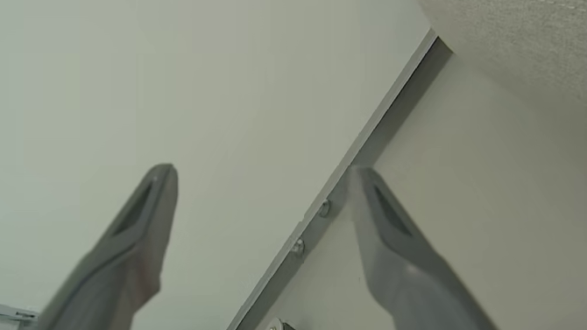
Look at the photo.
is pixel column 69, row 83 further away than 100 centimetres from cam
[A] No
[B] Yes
[A]
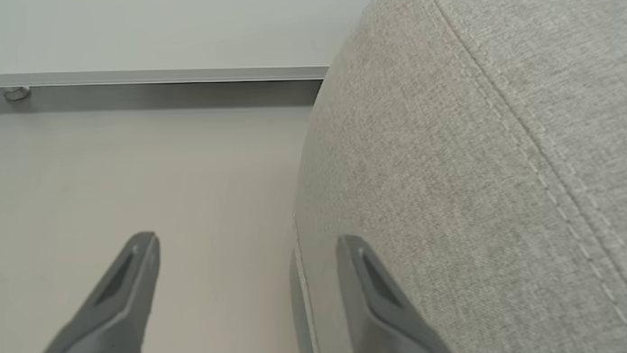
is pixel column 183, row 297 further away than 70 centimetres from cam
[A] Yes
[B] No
[B]
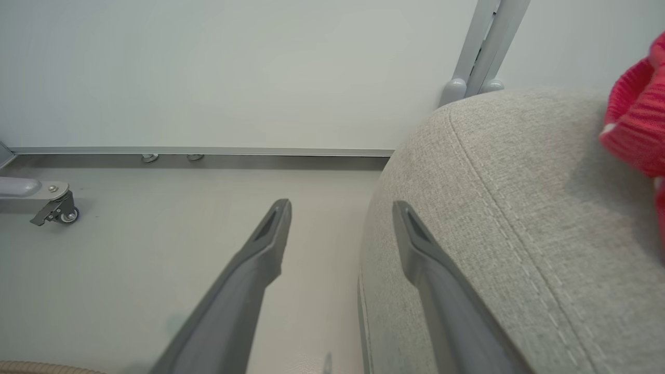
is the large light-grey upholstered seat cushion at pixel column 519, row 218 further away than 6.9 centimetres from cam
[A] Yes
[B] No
[A]
